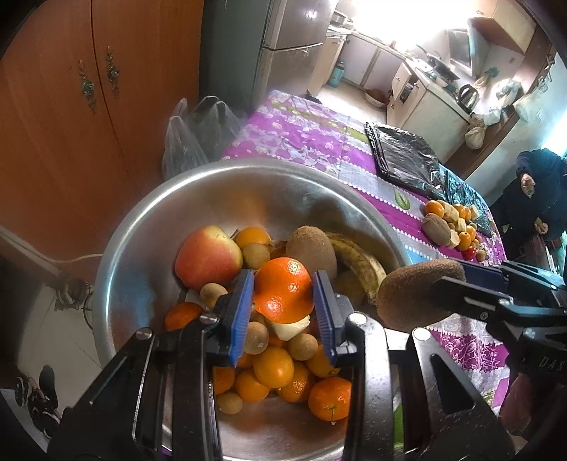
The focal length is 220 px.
### Would you say the steel bowl at pixel (141, 227) lies more than 28 cm from where the camera is? Return a boolean.
False

### What depth would a depth sensor at the camera report for the kiwi at pixel (311, 248)? (in centimeters)
18.9 cm

### Tell me the distance between the camera and the apple at pixel (209, 257). (in centimeters)
17.7 cm

### Distance of the banana at pixel (357, 259) from the lens? (in centimeters)
20.0 cm

### Are the camera and the surface at (205, 303) separated by more than 9 cm? Return a boolean.
True

### Checking: how far is the surface at (228, 262) from my camera right now? (in centimeters)
18.4 cm

### What is the true 3D distance from the kiwi at pixel (311, 248) to the steel bowl at pixel (141, 227)? (in centimeters)
15.2 cm

